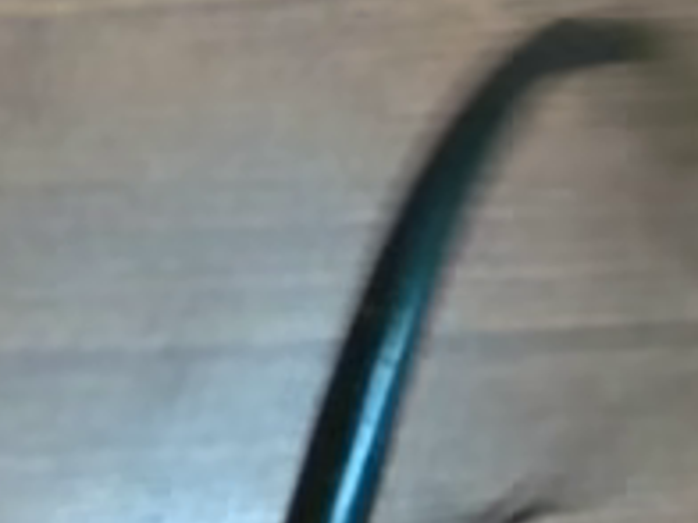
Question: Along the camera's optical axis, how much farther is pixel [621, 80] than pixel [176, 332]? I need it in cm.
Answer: 9.9 cm.

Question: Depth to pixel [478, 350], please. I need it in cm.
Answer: 42.4 cm.

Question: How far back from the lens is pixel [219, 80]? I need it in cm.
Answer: 41.9 cm.

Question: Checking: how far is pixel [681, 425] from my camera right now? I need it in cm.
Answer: 44.6 cm.

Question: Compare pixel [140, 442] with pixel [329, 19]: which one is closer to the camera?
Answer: Pixel [140, 442].

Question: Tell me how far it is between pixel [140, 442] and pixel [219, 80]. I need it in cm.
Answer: 13.5 cm.

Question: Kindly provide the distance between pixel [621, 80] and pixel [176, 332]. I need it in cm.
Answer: 22.1 cm.

